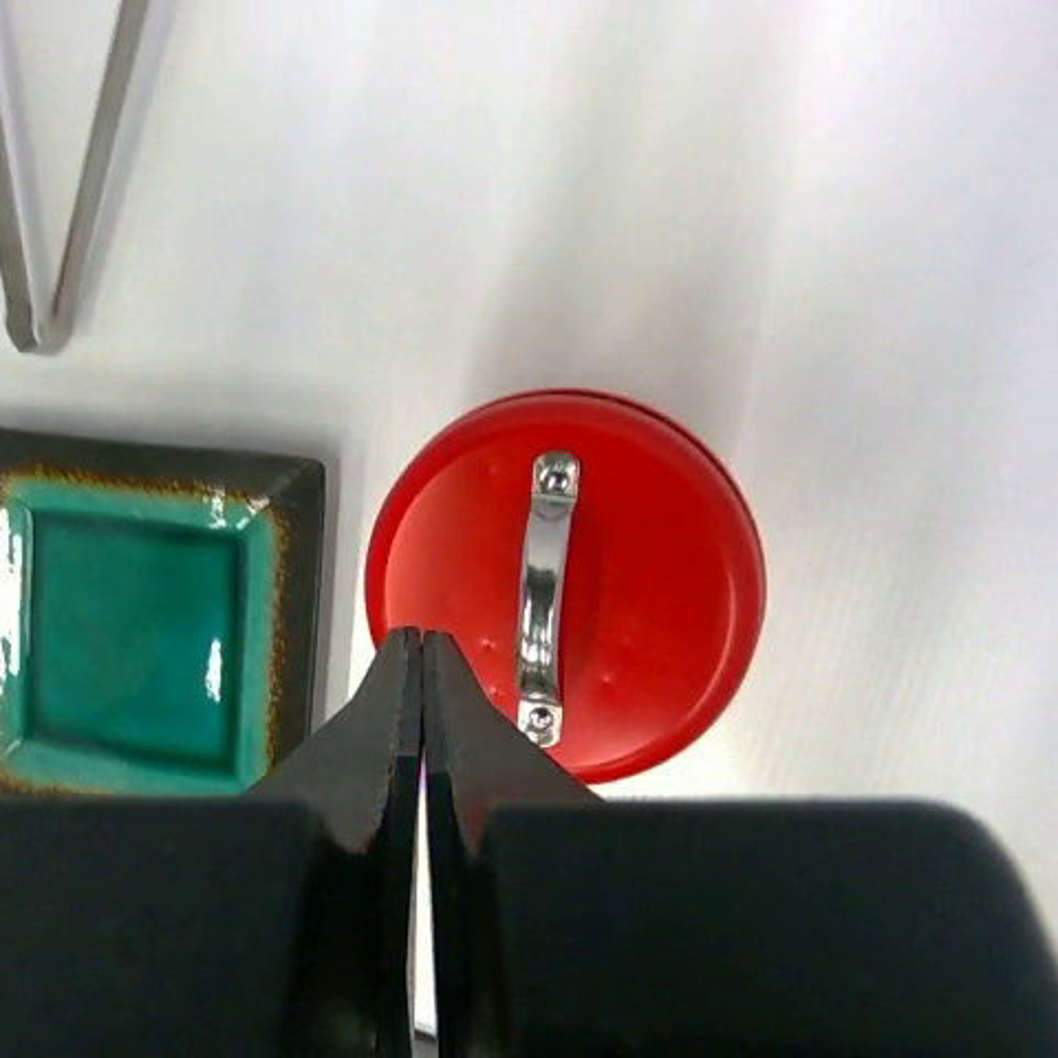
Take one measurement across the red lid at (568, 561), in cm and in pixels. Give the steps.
True size ≈ 10.0 cm
Endpoints: (414, 459), (741, 676)
Size in the image = √((741 - 414)² + (676 - 459)²) = 392 px
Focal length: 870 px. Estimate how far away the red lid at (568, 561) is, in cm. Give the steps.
Distance = focal length · true size / size in the image = 870 · 10.0 / 392 = 22.2 cm
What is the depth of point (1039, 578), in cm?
33.9
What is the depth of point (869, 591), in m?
0.35
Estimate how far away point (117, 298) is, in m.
0.42
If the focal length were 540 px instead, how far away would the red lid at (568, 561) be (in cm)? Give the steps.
Distance = focal length · true size / size in the image = 540 · 10.0 / 392 = 13.8 cm
